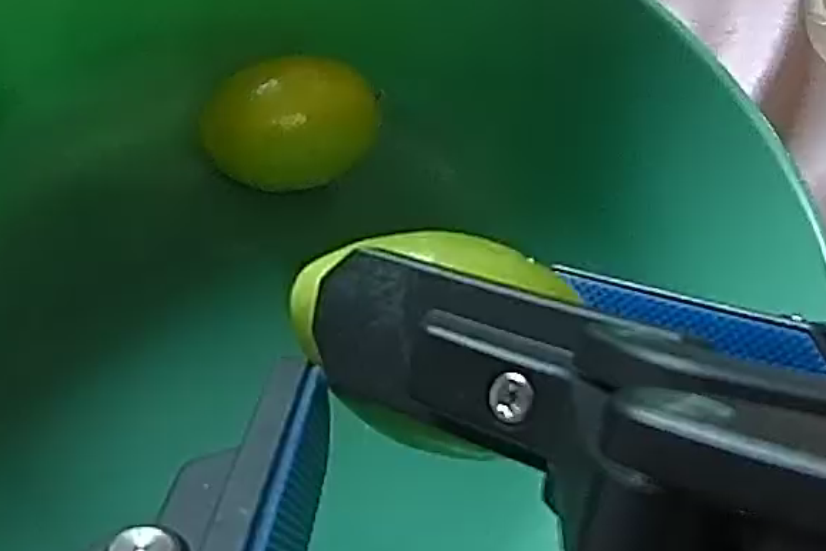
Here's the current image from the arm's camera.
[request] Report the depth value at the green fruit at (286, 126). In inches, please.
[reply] It's roughly 8.4 in from the lens.
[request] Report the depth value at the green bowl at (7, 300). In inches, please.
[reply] It's roughly 7.0 in from the lens.
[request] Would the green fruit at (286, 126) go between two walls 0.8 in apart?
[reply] no
